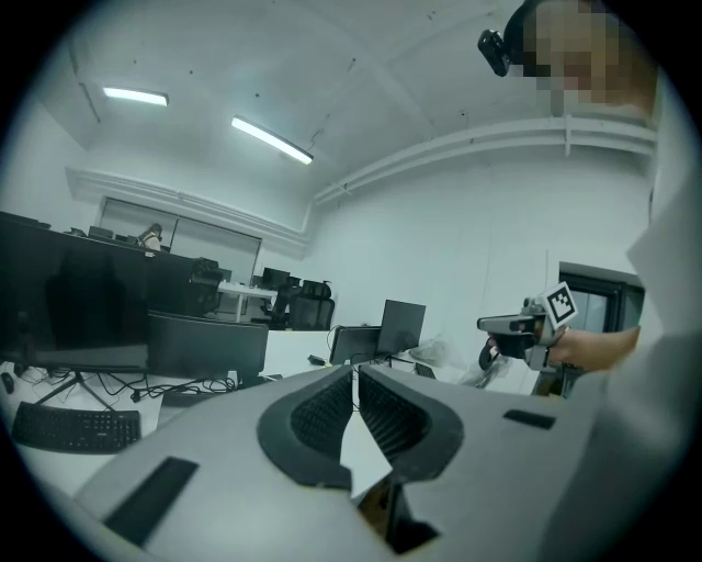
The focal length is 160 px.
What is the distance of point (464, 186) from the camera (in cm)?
145.7

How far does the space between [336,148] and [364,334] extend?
9.560ft

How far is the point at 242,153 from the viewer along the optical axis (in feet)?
8.00

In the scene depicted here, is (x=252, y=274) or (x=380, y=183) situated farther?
(x=252, y=274)

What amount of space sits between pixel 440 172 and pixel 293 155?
6.404ft

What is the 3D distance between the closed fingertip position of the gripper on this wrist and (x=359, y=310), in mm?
2211

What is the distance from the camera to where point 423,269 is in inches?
67.09

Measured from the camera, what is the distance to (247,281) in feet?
10.62

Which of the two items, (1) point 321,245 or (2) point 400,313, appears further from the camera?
(1) point 321,245

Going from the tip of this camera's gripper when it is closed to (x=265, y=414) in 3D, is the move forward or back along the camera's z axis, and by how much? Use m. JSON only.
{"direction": "back", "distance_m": 0.050}

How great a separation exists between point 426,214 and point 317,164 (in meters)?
2.30

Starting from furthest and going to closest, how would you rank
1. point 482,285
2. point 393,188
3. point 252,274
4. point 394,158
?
point 252,274
point 393,188
point 394,158
point 482,285

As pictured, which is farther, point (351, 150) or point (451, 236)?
point (351, 150)

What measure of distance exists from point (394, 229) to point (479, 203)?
3.453 ft

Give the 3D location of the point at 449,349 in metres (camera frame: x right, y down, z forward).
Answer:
(0.813, 0.573, 1.229)

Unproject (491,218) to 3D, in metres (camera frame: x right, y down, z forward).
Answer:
(1.313, -0.599, 1.236)

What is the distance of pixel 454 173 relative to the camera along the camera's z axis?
1.55 m

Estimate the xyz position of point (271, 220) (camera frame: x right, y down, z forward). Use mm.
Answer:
(-1470, -1120, 2696)

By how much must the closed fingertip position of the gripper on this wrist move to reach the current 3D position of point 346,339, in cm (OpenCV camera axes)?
(-4.9, 27.9, 81.1)

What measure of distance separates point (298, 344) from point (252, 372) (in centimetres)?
56.4

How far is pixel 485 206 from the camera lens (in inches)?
50.66

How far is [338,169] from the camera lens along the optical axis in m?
2.74

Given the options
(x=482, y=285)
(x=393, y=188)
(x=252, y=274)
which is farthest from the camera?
(x=252, y=274)

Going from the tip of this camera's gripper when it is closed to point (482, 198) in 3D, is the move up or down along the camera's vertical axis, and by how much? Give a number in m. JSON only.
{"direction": "up", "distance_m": 0.904}

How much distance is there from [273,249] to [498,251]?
150.43 inches

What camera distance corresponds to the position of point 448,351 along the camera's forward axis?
3.931 feet

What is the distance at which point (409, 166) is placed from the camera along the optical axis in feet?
5.64
